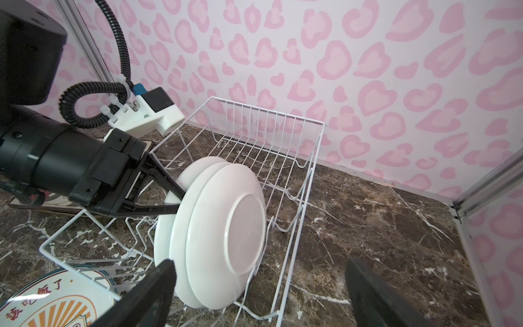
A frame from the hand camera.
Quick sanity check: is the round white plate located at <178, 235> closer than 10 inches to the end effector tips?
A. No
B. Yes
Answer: B.
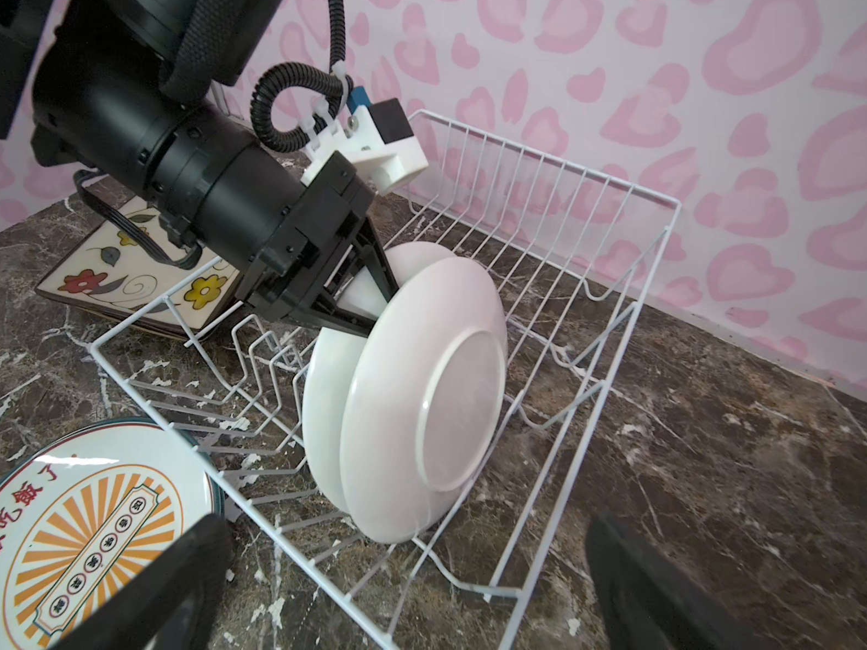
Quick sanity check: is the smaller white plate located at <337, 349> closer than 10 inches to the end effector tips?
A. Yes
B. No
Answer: A.
